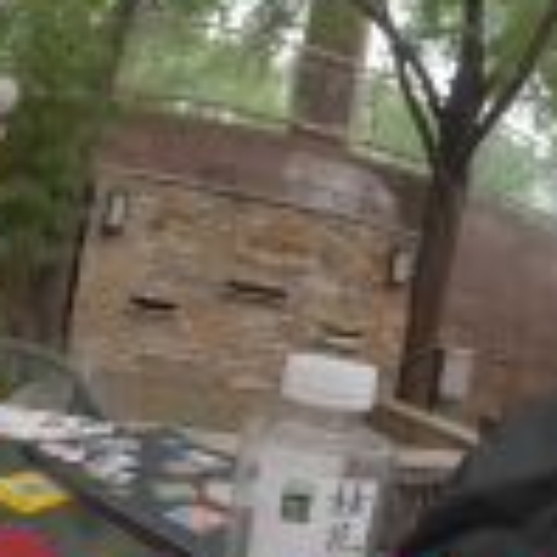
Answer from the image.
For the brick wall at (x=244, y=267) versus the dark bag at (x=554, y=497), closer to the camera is the dark bag.
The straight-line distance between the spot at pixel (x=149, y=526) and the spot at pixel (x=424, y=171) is 417cm.
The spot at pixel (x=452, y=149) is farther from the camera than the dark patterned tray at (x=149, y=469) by 335cm.
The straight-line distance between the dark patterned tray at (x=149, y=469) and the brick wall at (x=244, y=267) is 307cm.
